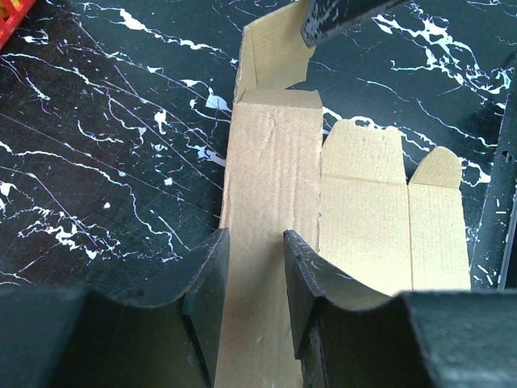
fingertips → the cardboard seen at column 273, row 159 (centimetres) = 4.1
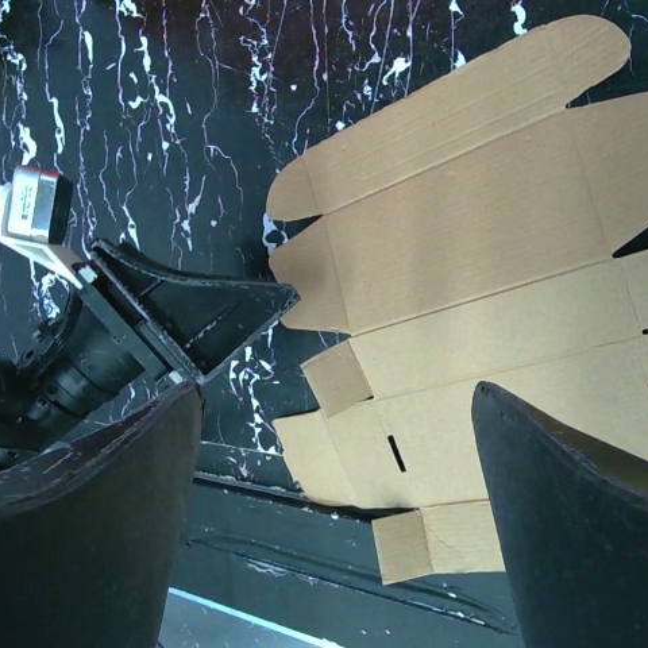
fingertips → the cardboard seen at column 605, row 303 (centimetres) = 22.8
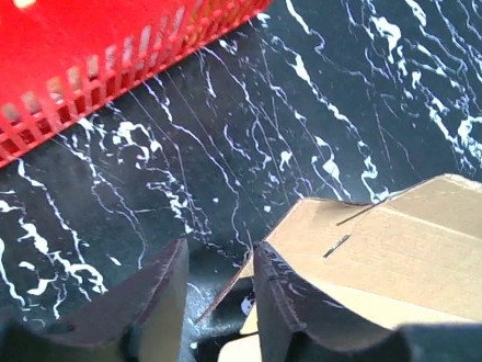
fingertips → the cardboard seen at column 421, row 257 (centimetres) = 19.5
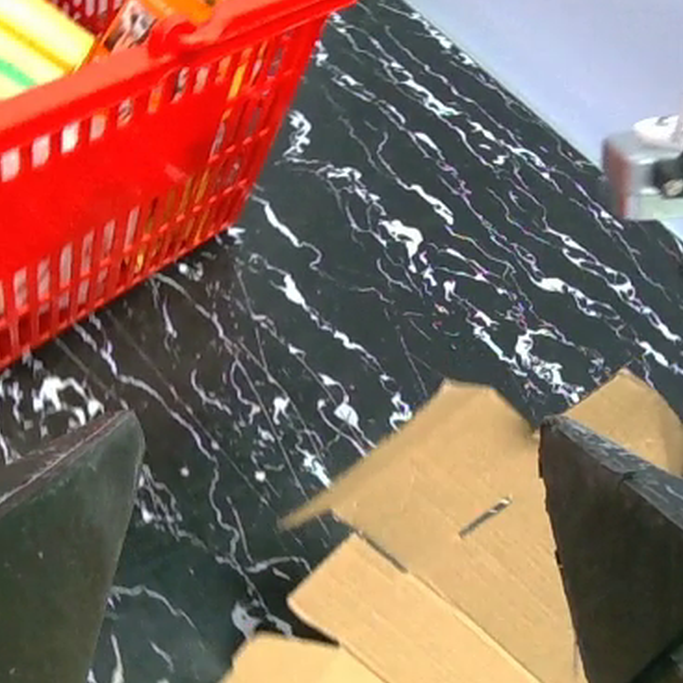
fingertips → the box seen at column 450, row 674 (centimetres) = 25.5
